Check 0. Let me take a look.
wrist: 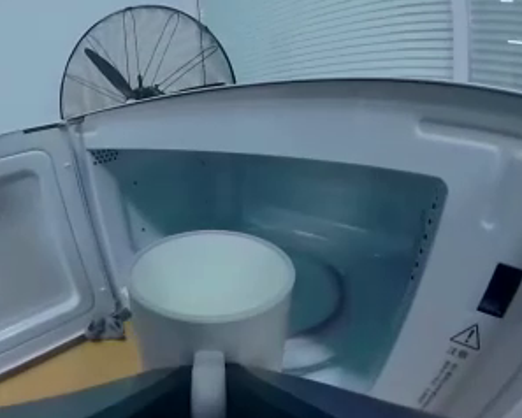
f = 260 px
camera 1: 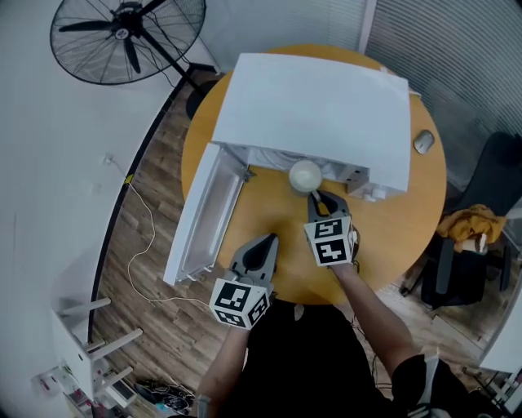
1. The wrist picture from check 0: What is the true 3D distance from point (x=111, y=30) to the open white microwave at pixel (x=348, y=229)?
1089 mm
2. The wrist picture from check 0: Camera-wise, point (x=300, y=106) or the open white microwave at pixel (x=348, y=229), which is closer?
Point (x=300, y=106)
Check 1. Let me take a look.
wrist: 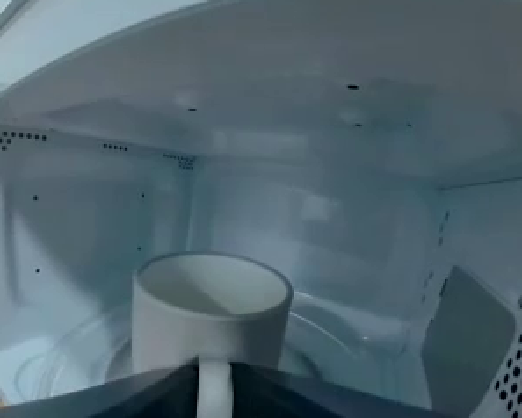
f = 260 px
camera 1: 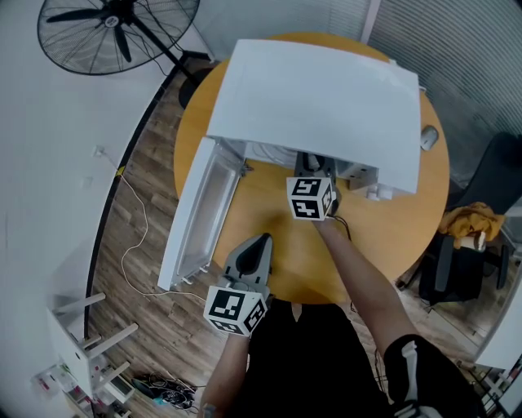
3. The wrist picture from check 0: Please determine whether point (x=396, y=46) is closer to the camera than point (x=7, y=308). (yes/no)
No
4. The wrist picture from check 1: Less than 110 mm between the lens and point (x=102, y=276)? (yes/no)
No
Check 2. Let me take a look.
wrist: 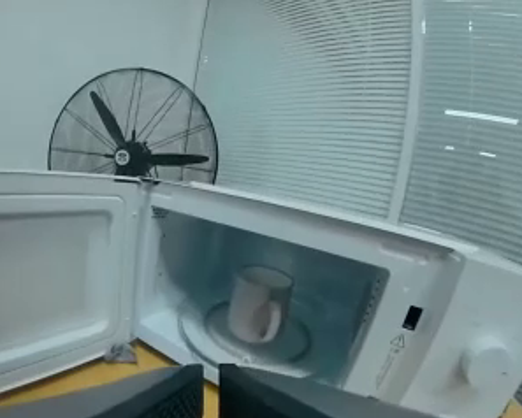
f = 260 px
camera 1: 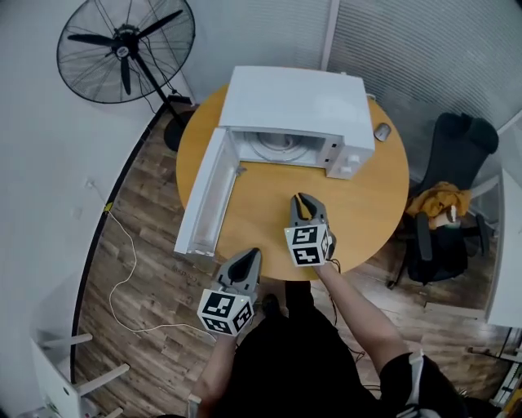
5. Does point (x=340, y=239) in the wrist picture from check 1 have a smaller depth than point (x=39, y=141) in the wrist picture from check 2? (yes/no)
Yes
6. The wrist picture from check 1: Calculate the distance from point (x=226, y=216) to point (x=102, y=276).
172 mm
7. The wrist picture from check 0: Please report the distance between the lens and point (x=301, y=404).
69 mm
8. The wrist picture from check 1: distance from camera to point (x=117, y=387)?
70 mm
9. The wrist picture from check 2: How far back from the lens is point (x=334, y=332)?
428 mm
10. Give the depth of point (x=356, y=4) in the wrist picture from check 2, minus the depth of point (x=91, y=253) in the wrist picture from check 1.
651 mm
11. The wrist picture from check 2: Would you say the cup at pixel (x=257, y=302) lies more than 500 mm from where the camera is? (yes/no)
No
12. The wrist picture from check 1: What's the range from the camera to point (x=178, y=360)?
105 mm
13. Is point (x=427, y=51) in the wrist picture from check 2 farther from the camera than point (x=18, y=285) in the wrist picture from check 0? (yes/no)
Yes
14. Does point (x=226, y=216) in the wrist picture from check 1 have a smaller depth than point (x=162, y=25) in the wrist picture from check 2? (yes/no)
Yes
